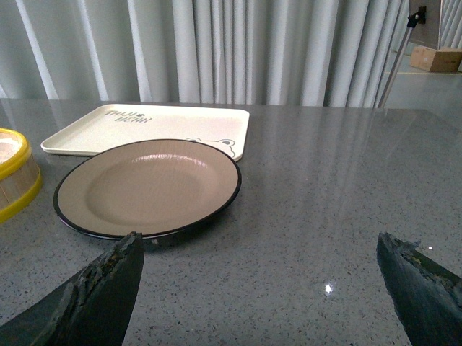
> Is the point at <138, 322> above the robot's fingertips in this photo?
no
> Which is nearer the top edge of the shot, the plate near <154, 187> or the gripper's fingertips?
the plate near <154, 187>
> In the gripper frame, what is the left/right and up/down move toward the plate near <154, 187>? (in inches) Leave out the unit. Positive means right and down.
[-4.5, 5.6]
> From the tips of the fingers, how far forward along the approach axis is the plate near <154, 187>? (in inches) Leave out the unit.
10.3
